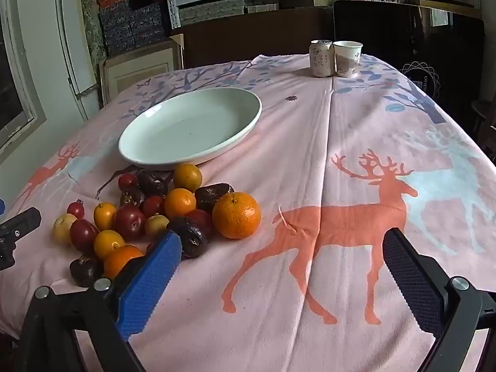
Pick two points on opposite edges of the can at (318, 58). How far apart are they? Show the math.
Physical size ≈ 6.2 cm
Edge pixels: (309, 59), (334, 57)
Size in pixels = √((334 - 309)² + (59 - 57)²) = 25 px
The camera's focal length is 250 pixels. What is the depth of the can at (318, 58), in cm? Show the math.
Distance = focal length · physical size / size in pixels = 250 · 6.2 / 25 = 62.0 cm
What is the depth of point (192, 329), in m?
0.154
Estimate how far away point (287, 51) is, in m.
1.300
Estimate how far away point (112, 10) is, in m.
1.188
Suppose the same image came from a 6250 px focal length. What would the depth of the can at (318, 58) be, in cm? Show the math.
Distance = focal length · physical size / size in pixels = 6250 · 6.2 / 25 = 1550.0 cm
